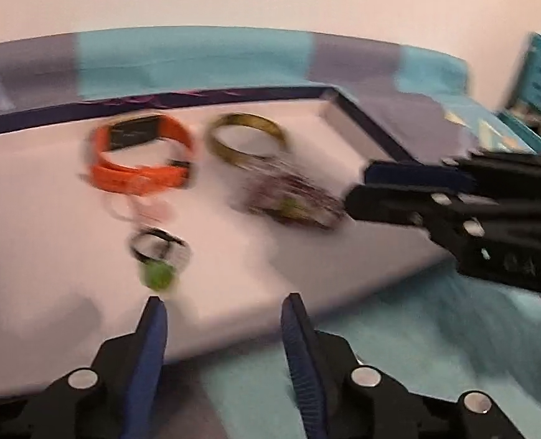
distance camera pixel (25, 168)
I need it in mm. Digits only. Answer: 209
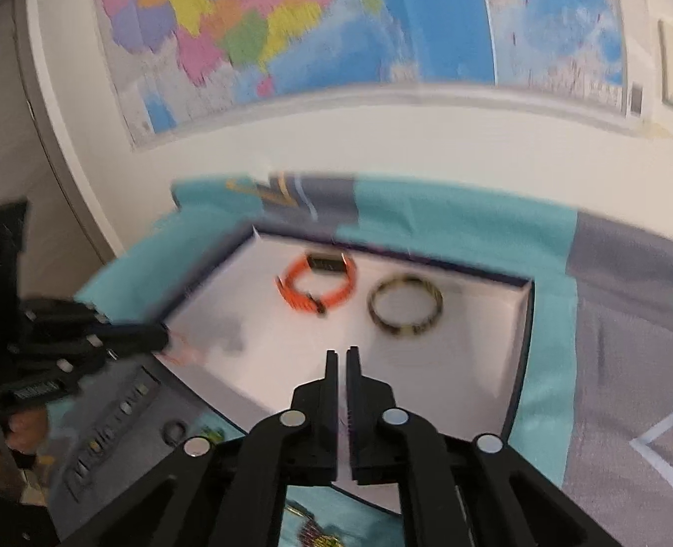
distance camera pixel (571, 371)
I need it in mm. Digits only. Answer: 164
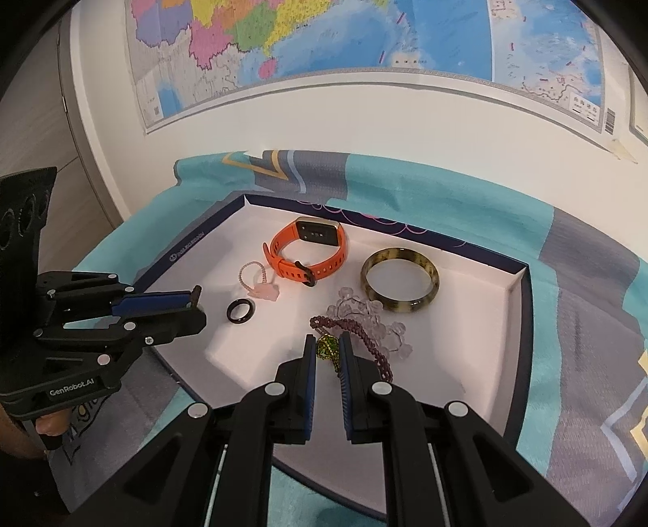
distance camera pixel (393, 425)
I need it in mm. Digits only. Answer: 62
